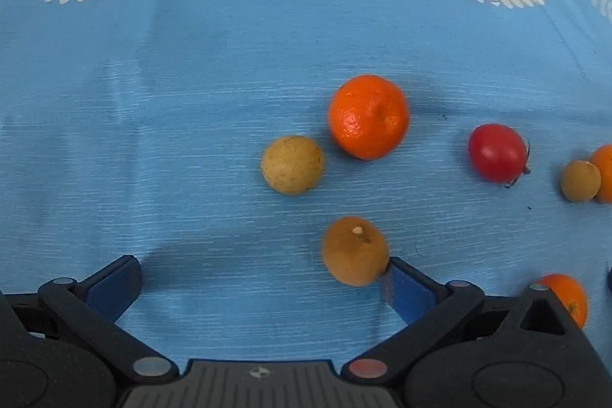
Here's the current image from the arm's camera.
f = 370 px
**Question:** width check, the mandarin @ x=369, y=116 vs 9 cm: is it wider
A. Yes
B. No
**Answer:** B

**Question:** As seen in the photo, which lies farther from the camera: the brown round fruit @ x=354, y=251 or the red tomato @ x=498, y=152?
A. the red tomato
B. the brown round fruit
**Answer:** A

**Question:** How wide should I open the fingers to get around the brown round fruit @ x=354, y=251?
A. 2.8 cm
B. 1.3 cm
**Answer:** A

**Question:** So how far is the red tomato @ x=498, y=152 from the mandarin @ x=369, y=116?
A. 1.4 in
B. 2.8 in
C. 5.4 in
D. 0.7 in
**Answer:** B

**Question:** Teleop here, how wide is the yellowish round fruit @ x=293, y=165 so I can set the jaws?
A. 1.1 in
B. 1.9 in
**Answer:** A

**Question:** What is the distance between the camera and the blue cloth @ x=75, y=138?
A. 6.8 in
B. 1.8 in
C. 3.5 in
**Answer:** A

